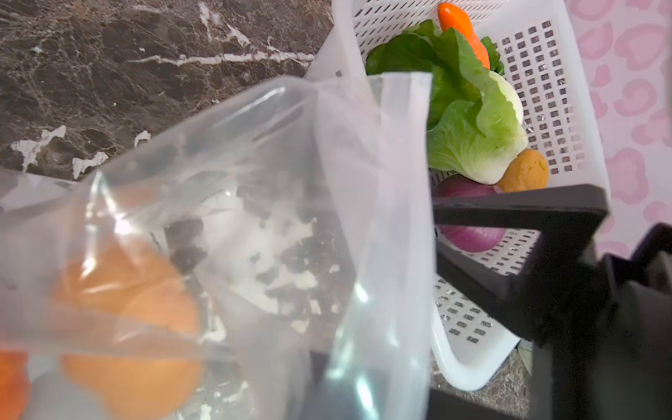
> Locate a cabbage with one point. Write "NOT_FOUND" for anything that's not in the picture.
(474,110)
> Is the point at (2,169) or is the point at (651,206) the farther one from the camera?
The point at (651,206)
